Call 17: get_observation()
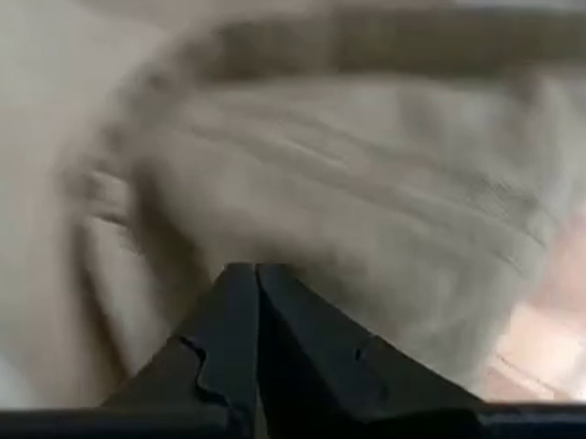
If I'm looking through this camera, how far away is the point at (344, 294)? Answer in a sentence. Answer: It's 0.137 m away.
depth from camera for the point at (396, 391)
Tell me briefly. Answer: Roughly 0.064 m.
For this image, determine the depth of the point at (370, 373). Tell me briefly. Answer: Around 0.068 m.
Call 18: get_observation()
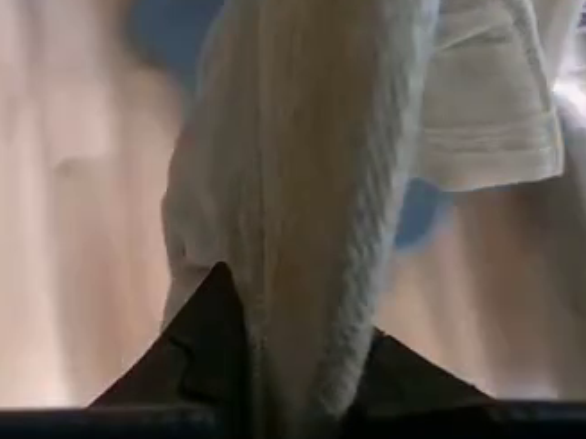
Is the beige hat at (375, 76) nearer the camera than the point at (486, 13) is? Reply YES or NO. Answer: YES
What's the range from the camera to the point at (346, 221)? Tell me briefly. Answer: Somewhere near 0.067 m.
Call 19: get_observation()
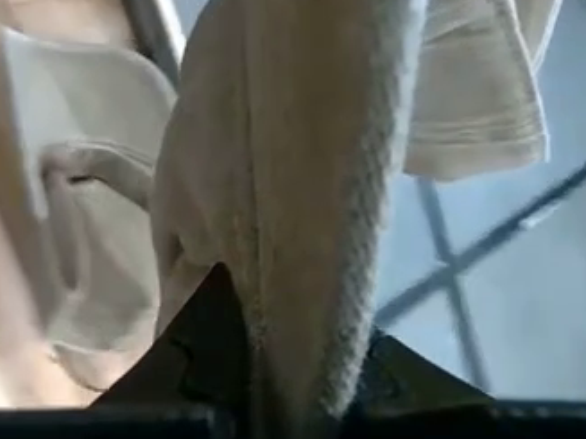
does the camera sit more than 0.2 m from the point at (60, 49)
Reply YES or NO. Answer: YES
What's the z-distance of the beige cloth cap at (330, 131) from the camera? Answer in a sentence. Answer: It's about 0.065 m away.
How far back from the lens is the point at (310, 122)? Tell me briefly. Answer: Depth: 0.066 m.
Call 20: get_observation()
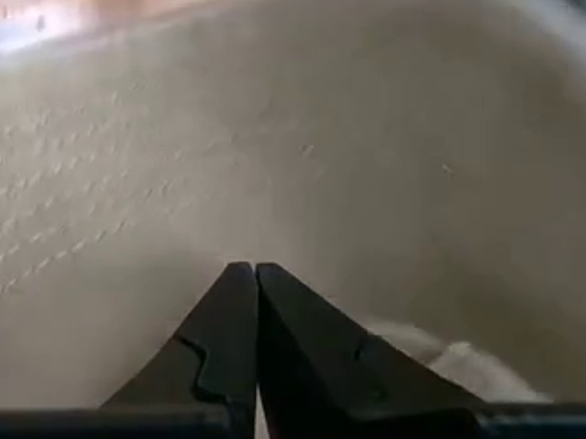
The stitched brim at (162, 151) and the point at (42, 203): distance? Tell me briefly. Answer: Estimated: 0.031 m.
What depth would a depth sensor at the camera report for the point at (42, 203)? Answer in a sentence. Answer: It's 0.132 m away.
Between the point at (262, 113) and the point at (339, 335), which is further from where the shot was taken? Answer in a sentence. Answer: The more distant is the point at (262, 113).
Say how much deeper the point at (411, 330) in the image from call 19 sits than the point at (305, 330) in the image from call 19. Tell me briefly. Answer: Just about 1.905 m.
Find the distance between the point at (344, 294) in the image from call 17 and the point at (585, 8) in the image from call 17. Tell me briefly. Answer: About 0.084 m, straight-line.
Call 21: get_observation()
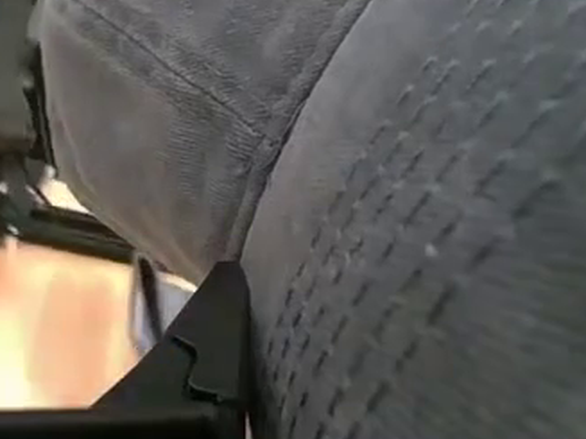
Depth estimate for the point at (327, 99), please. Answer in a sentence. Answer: I'd estimate 0.089 m.
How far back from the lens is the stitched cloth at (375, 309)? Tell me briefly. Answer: Roughly 0.071 m from the viewpoint.
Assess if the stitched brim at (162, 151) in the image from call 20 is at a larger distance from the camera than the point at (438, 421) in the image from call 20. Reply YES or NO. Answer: YES
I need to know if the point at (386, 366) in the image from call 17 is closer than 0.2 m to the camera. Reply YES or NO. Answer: YES
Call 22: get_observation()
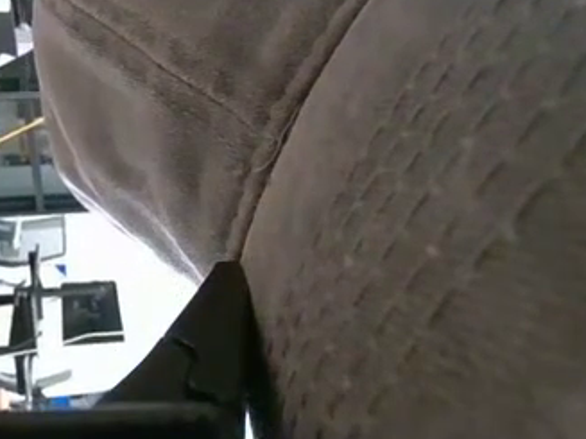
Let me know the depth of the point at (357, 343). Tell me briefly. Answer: 0.070 m from the camera.
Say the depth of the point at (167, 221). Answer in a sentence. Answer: The point at (167, 221) sits about 0.119 m away.
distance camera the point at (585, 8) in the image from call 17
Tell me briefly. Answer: Close to 0.139 m.
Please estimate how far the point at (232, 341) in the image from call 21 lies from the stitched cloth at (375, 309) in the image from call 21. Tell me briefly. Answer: Looks like 0.018 m.
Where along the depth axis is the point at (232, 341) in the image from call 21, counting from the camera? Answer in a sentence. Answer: I'd estimate 0.073 m.
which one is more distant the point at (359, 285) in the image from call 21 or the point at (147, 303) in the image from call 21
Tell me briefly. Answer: the point at (147, 303) in the image from call 21
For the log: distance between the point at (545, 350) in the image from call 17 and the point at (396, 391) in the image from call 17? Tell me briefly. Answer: Best guess: 0.183 m.
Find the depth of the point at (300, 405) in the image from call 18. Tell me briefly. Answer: Approximately 0.072 m.
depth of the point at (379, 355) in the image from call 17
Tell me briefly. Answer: Roughly 0.073 m.
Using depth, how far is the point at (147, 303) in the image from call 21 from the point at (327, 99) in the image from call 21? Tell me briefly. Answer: Roughly 0.476 m.
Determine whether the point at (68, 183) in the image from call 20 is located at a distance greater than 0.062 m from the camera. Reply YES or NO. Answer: YES
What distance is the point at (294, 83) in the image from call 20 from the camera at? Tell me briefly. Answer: Roughly 0.138 m from the viewpoint.
